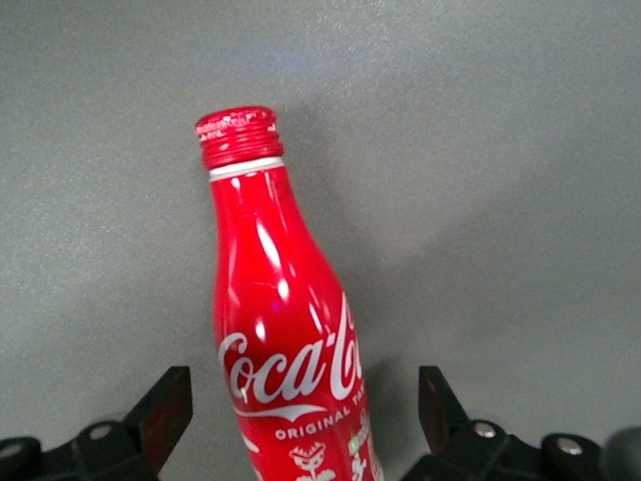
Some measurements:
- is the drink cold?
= can't tell from a photo
- Which sits in front relative to the camera, the spot at pixel x=506, y=413 or the spot at pixel x=260, y=51?
= spot at pixel x=260, y=51
- Can you measure the spot at pixel x=606, y=115 to the bottle at x=290, y=361, in centimeters? Just the number.
= 17.2
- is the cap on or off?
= it's on
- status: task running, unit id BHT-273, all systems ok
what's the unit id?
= BHT-273
- What's the depth of the bottle at x=290, y=361 in this frame, in centimeters? Just the number.
= 12.2
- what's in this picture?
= a red coca-cola bottle with a red cap against a plain grey surface, with two black gripper fingers at the bottom of the view.
